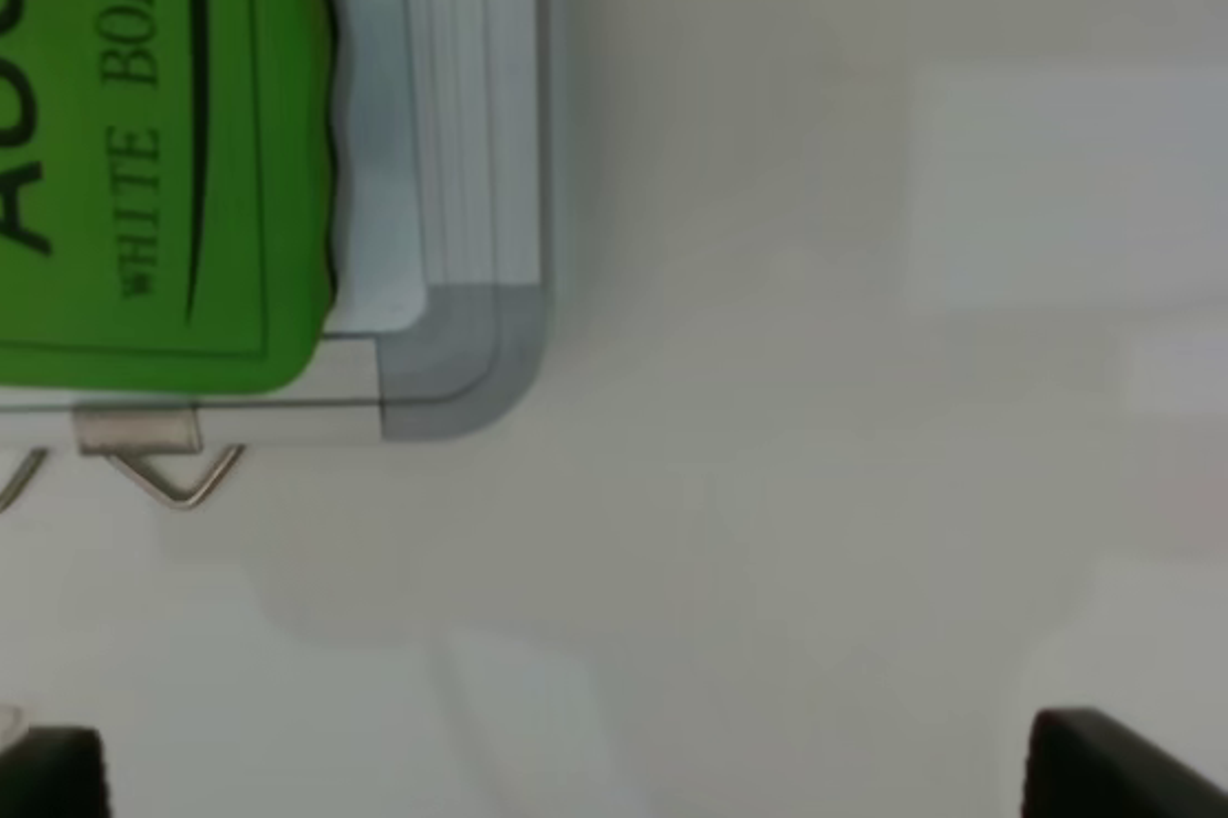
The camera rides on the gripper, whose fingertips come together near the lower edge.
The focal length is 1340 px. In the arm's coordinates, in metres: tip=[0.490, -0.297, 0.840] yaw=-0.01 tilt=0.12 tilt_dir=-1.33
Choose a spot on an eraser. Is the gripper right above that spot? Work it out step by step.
Eraser: at (82, 155)
Where the gripper would land: (506, 328)
Offset right in the image ≈ -0.053 m
Offset up in the image ≈ 0.032 m
Image right, in the arm's axes = (cos(yaw), sin(yaw)) = (cos(-0.01), sin(-0.01)) = (1.000, -0.010)
Image up, in the arm's axes = (-sin(yaw), cos(yaw)) = (0.010, 1.000)
Move = offset right · image right + offset up · image up = -0.053 · (1.000, -0.010) + 0.032 · (0.010, 1.000) = (-0.053, 0.033) m
New position = tip + move = (0.490, -0.297) + (-0.053, 0.033) = (0.437, -0.264) m
Length of the move = √((-0.053)² + 0.033²) = 0.062 m
Lined up (within 0.02 m)? 0.062 ≥ 0.02, so no
